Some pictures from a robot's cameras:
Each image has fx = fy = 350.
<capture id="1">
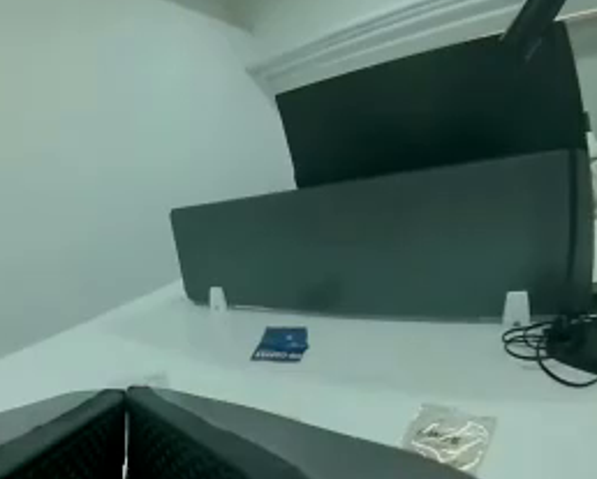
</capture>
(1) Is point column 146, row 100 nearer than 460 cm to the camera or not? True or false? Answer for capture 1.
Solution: True.
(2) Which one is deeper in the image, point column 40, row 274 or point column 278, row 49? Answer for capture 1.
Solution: Comparing how far point column 278, row 49 and point column 40, row 274 are from the camera, the farther is point column 278, row 49.
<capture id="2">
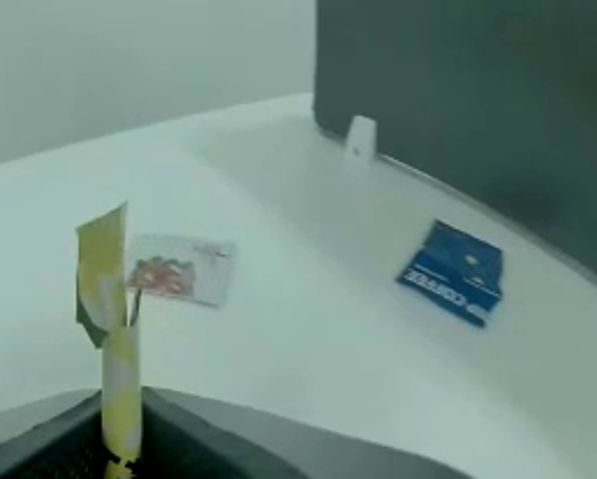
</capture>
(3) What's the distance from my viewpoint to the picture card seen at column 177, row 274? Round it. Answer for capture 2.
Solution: Along the camera's viewing axis, the picture card seen at column 177, row 274 is 29 cm out.
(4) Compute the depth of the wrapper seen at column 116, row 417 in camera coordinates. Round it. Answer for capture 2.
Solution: Relative to the camera, the wrapper seen at column 116, row 417 sits at a depth of 8 cm.
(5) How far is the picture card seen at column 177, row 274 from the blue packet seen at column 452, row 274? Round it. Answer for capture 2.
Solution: From the picture card seen at column 177, row 274 to the blue packet seen at column 452, row 274 it is 25 cm.
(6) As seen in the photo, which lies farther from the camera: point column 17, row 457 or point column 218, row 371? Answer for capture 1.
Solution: Of point column 17, row 457 and point column 218, row 371, the one sitting further away is point column 218, row 371.
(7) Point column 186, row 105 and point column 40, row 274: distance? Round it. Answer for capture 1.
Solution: distance from point column 186, row 105 to point column 40, row 274 is roughly 158 cm
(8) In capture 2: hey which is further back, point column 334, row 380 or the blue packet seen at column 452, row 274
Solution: Comparing how far point column 334, row 380 and the blue packet seen at column 452, row 274 are from the camera, the farther is the blue packet seen at column 452, row 274.
